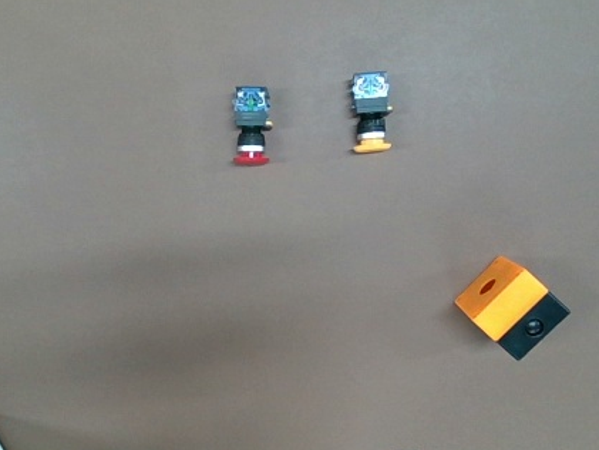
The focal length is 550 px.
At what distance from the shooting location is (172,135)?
0.61 metres

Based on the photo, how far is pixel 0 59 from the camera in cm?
59.7

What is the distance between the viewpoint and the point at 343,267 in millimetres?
623

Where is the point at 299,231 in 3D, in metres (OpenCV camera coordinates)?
(-0.001, 0.008, 0.618)

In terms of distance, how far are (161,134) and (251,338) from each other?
0.25 m

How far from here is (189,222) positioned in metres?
0.62

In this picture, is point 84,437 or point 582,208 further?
point 84,437

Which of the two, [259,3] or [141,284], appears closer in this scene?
[259,3]

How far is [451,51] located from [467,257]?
21.7cm

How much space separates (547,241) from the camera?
614 millimetres

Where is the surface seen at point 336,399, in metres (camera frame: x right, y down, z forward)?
(0.044, 0.207, 0.645)

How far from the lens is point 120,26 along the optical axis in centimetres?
59.0

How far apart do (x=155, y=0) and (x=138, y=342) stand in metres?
0.38

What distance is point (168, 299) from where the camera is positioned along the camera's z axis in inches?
24.87

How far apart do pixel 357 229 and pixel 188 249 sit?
192 millimetres

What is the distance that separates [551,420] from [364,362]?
229 mm

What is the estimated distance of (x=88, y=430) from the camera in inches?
25.83

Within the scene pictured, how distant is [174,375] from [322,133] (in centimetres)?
33.1

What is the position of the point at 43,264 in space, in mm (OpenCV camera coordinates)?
(-301, 46, 628)

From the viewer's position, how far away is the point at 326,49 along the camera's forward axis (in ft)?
1.94
